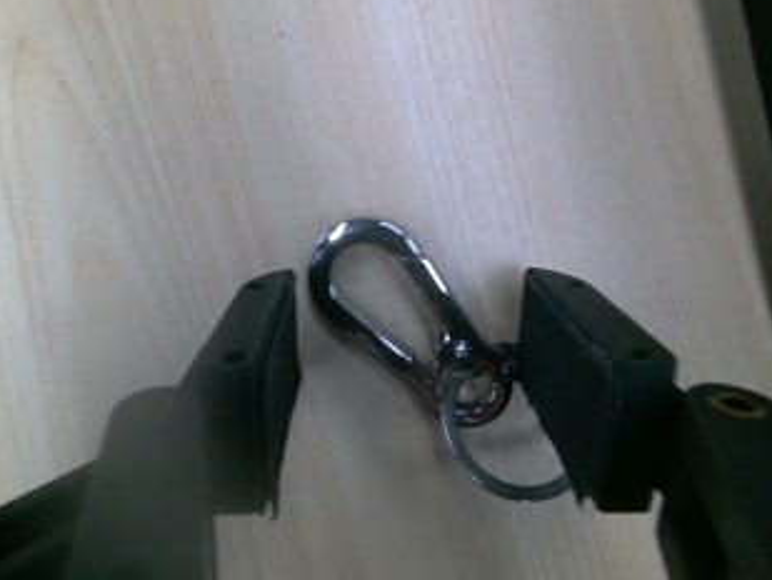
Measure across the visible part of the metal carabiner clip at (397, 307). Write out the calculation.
True span ~ 5.1 cm
Opposite edges: (324, 234), (501, 411)
Apparent span = sqrt((501 - 324)**2 + (411 - 234)**2) = 250 px
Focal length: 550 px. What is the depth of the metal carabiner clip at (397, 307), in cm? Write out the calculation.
Distance = focal length * true span / apparent span = 550 * 5.1 / 250 = 11.2 cm
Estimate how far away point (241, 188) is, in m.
0.11
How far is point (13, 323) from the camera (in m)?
0.11
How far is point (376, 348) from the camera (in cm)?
11.1
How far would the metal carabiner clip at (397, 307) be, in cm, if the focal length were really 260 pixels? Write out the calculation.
Distance = focal length * true span / apparent span = 260 * 5.1 / 250 = 5.3 cm
